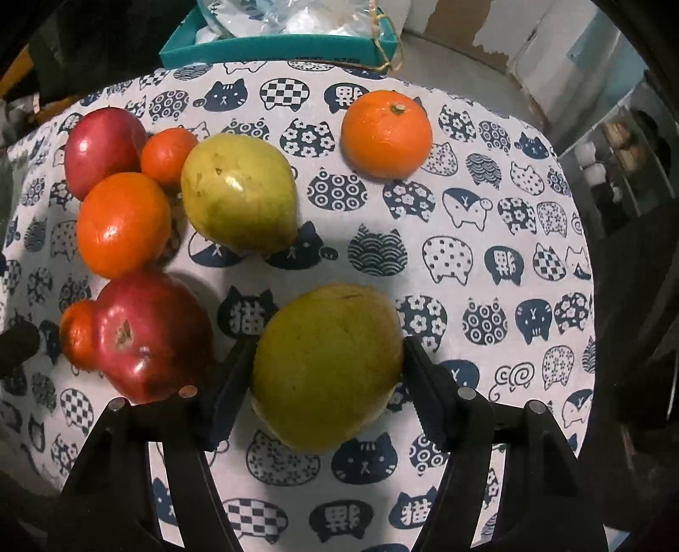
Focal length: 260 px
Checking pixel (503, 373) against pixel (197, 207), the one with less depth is pixel (197, 207).
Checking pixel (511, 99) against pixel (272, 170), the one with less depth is pixel (272, 170).
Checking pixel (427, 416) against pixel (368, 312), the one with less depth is pixel (427, 416).
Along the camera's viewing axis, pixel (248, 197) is 112 millimetres out.
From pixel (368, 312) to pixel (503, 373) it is 134 millimetres.
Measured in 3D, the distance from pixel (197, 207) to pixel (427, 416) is 135 millimetres.
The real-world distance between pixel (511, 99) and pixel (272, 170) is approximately 1357 millimetres.
